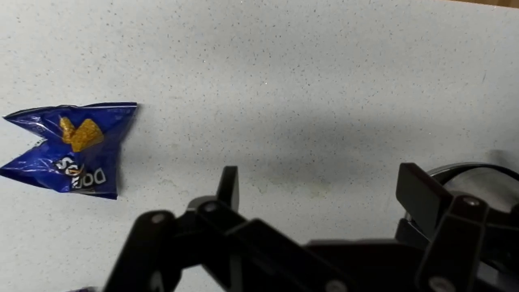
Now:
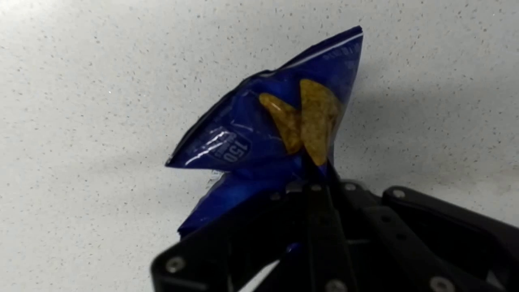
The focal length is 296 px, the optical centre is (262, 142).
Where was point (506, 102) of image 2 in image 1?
[319, 135]
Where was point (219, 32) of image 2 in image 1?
[122, 39]
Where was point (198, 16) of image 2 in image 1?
[107, 24]
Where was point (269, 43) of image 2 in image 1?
[160, 56]
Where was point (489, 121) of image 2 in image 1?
[307, 145]
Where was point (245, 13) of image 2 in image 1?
[145, 31]
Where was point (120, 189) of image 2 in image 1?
[17, 142]
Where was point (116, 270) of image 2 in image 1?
[0, 210]
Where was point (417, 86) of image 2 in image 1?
[262, 111]
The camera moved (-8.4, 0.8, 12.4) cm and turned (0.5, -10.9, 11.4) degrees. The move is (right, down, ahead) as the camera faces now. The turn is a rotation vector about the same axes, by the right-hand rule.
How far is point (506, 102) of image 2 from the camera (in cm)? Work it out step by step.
Same point in image 1: (319, 135)
Lens distortion: small
With the camera's turn undone = (319, 135) rotated by (-0.5, 10.9, -11.4) degrees = (378, 120)
Parallax in x = 378 - 506 = -128 px
Pixels from centre = 378 - 262 = 116 px
Depth = (focal length × move right - pixels from centre × move ahead) / parallax = (296 × (-8.4) - 116 × 12.4) / (-128) = (-2486.4 - 1438.4) / (-128) = -3924.8 / (-128) = 30.7 cm
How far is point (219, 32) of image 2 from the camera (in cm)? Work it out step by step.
Same point in image 1: (122, 39)
Lens distortion: small
With the camera's turn undone = (122, 39) rotated by (-0.5, 10.9, -11.4) degrees = (170, 71)
Parallax in x = 170 - 219 = -49 px
Pixels from centre = 170 - 262 = -92 px
Depth = (focal length × move right - pixels from centre × move ahead) / parallax = (296 × (-8.4) - (-92) × 12.4) / (-49) = (-2486.4 - (-1140.8)) / (-49) = -1345.6 / (-49) = 27.5 cm
